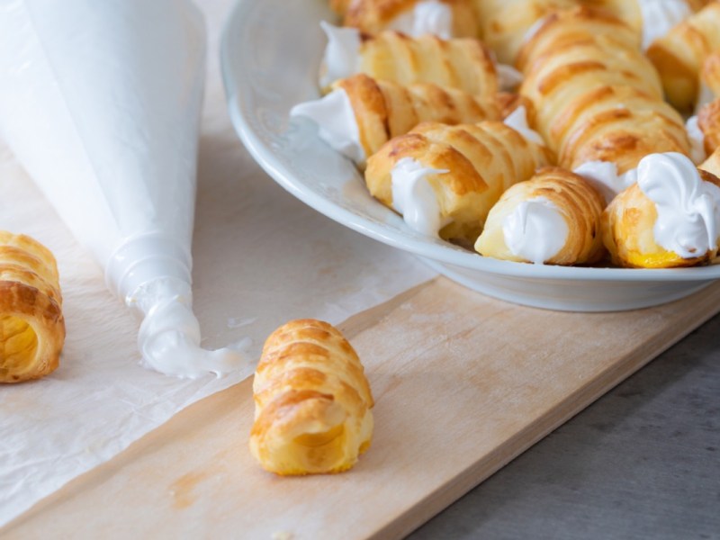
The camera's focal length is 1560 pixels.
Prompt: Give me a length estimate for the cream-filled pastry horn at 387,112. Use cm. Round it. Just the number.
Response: 9

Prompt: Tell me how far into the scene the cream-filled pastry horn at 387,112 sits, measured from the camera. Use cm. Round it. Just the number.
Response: 69

